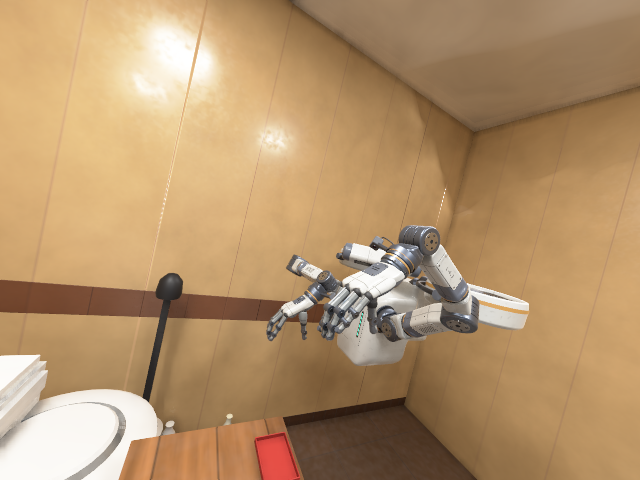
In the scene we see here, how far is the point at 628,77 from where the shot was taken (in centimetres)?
125.6

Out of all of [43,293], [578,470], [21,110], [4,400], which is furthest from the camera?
[578,470]

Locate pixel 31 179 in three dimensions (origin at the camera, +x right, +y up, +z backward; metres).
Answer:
(-1.194, 0.250, -0.949)

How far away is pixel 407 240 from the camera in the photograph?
1.493 feet

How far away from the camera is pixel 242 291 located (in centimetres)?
138.5

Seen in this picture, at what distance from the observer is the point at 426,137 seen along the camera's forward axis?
185.5 cm

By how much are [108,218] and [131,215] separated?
0.288 feet

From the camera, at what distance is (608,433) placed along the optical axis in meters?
1.161

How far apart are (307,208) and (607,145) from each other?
71.58 inches

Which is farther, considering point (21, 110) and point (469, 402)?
point (469, 402)

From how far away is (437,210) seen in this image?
2026 mm

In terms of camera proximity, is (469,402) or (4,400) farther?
(469,402)

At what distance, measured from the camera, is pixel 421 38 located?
51.79 inches

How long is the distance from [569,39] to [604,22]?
11.4 cm

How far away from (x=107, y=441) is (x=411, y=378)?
2225mm

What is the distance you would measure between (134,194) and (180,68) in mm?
649

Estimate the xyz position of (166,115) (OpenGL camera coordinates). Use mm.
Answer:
(-745, 604, -1113)

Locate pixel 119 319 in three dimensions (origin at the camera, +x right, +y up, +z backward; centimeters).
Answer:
(-99.7, -39.5, -114.1)

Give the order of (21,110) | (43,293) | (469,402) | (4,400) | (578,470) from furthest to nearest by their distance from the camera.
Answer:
1. (469,402)
2. (578,470)
3. (43,293)
4. (21,110)
5. (4,400)

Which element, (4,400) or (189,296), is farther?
(189,296)

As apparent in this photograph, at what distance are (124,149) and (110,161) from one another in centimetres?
8.1

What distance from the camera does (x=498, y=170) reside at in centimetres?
185.2

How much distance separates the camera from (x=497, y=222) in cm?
178.6
